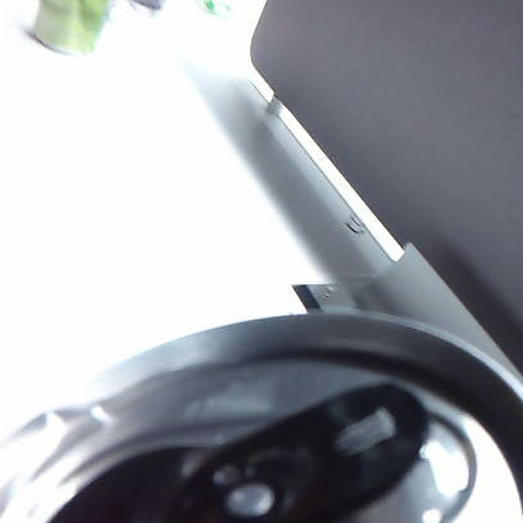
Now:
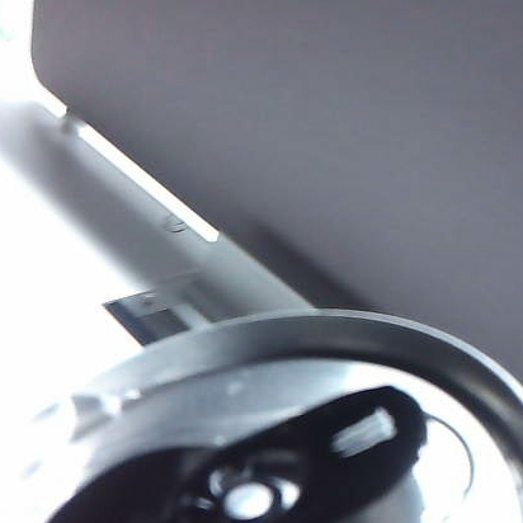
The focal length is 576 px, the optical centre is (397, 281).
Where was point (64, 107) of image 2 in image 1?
[272, 92]
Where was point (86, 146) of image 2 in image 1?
[284, 127]
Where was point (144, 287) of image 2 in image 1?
[327, 279]
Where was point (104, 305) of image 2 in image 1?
[293, 287]
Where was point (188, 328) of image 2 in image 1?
hidden
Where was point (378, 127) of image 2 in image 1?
out of view
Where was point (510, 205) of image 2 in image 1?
out of view
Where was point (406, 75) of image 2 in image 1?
out of view
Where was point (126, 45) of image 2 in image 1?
[361, 47]
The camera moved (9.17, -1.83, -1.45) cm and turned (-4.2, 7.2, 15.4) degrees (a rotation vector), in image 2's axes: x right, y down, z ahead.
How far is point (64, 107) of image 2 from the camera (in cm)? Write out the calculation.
Same point in image 1: (272, 92)
Lens distortion: small
With the camera's turn undone = (272, 92) rotated by (4.2, -7.2, -15.4) degrees = (135, 89)
Shift in x = 135 - 64 = 71 px
Pixels from centre = 135 - 397 = -262 px
Depth = (focal length * move right - pixels from centre * move ahead) / shift = (576 * 9.17 - (-262) * (-1.45)) / 71 = (5281.92 - 379.9) / 71 = 4902.02 / 71 = 69.0 cm
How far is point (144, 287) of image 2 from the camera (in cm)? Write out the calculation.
Same point in image 1: (327, 279)
Lens distortion: small
With the camera's turn undone = (327, 279) rotated by (4.2, -7.2, -15.4) degrees = (249, 266)
Shift in x = 249 - 144 = 105 px
Pixels from centre = 249 - 397 = -148 px
Depth = (focal length * move right - pixels from centre * move ahead) / shift = (576 * 9.17 - (-148) * (-1.45)) / 105 = (5281.92 - 214.6) / 105 = 5067.32 / 105 = 48.3 cm
